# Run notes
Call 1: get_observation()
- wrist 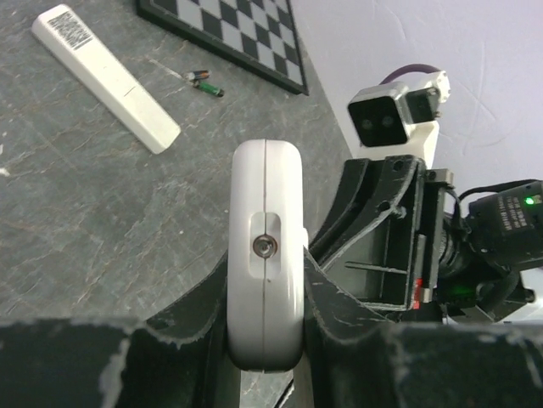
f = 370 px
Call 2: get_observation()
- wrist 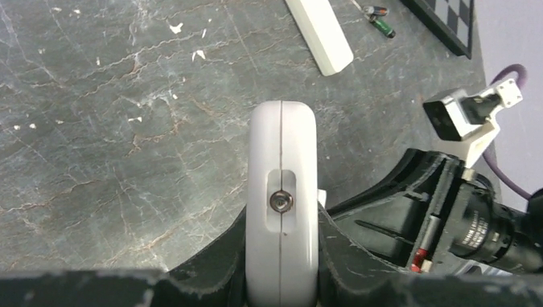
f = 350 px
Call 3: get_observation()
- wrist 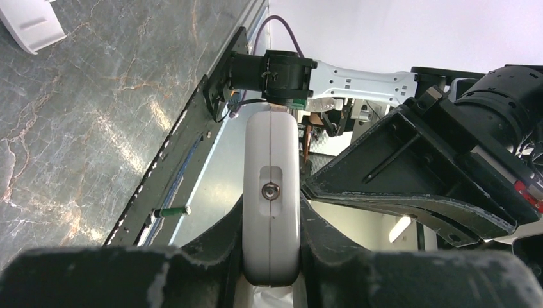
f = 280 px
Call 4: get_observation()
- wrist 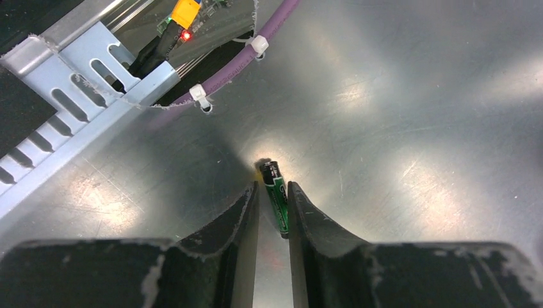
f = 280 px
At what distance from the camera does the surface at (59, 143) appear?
Around 128 millimetres.
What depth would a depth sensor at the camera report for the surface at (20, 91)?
Depth: 121 millimetres.
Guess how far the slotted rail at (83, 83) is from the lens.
Depth: 128 millimetres.
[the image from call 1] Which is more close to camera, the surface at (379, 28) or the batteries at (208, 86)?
The batteries at (208, 86), by the look of it.
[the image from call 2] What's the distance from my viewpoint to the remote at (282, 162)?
I'd estimate 82 millimetres.
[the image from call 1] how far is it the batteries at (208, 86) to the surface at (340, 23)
About 379 millimetres apart.
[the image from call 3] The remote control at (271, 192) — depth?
That's 79 millimetres.
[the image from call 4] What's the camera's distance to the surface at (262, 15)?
I'd say 145 millimetres.
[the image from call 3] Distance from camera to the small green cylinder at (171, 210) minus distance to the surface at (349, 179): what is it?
184 millimetres more distance.
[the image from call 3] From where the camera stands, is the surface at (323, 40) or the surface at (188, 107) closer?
Should be the surface at (188, 107).
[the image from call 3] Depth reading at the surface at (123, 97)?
262 millimetres from the camera.
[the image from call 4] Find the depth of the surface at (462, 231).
It's about 190 millimetres away.
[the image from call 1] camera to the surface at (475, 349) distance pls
About 33 millimetres from the camera.
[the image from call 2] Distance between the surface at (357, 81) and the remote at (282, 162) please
About 337 millimetres apart.
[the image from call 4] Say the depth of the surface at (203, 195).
I'd say 145 millimetres.
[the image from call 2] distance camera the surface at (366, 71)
Maybe 407 millimetres.
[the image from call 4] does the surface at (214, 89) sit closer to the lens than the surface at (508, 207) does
yes
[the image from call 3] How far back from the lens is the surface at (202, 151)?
I'd say 453 millimetres.
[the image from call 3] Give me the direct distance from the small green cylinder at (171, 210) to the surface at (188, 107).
142 millimetres
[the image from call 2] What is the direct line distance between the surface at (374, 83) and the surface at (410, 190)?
Around 187 millimetres, point to point.
